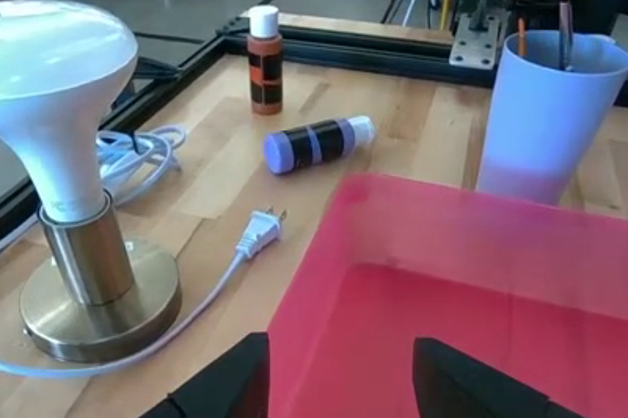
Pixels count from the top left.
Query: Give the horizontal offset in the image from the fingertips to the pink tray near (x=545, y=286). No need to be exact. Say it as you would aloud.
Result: Fifteen centimetres to the right.
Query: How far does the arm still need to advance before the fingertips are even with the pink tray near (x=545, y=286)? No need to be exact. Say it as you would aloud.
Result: Twenty-one centimetres.
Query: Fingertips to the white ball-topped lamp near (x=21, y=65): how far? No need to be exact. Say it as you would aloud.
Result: Eighteen centimetres.
